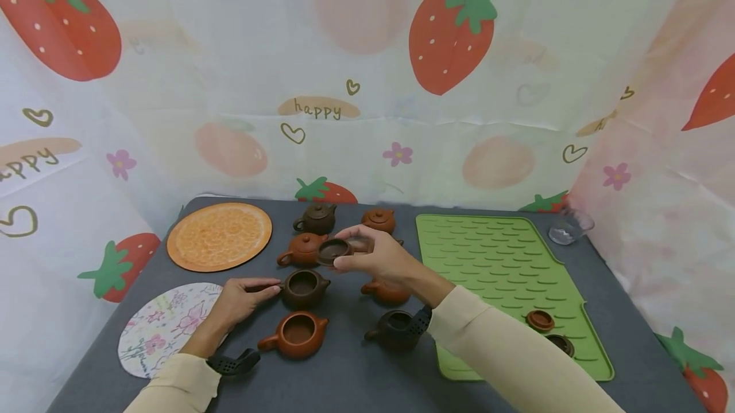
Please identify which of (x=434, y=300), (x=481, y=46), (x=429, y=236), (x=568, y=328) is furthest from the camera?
(x=429, y=236)

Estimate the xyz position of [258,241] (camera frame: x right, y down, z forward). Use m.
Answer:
(-0.254, 0.087, 0.660)

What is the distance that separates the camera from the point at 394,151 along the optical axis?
2.214ft

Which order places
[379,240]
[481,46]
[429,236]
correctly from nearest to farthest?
1. [379,240]
2. [481,46]
3. [429,236]

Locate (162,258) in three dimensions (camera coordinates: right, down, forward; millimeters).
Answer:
(-435, 122, 614)

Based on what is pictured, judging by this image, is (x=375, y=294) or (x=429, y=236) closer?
(x=375, y=294)

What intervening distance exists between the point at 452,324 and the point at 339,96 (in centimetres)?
46.2

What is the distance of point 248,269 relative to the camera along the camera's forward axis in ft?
2.009

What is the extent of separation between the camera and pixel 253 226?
2.262 feet

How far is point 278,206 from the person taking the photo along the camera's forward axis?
2.517ft

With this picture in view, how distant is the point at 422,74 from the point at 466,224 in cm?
41.3

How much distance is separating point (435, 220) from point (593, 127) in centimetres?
38.8

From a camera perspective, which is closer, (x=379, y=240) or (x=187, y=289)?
(x=379, y=240)

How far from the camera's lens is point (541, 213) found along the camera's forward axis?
2.591 feet

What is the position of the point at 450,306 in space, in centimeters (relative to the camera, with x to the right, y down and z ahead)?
(9.5, 13.4, 35.6)

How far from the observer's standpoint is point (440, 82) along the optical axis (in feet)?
1.743

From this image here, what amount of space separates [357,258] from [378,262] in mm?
29

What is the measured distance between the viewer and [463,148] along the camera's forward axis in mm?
656

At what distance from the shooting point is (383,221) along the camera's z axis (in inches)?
26.57

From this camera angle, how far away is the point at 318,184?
2.439 ft

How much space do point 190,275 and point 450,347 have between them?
0.516 m

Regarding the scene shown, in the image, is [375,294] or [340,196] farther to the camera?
[340,196]

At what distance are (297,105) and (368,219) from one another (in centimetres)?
30.3
